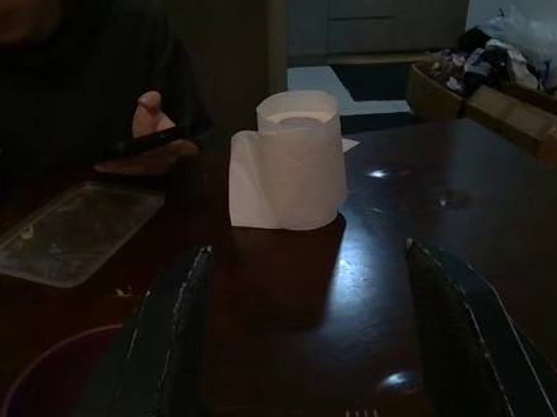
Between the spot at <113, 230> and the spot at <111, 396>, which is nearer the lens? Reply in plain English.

Between the spot at <113, 230> and the spot at <111, 396>, the nearer to the camera turns out to be the spot at <111, 396>.

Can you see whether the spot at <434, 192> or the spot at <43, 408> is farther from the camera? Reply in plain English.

Ranking the spot at <434, 192> and the spot at <43, 408> by depth, the farther comes out as the spot at <434, 192>.

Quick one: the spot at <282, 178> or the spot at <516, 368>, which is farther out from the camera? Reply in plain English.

Of the spot at <516, 368> and the spot at <282, 178>, the one with the larger depth is the spot at <282, 178>.

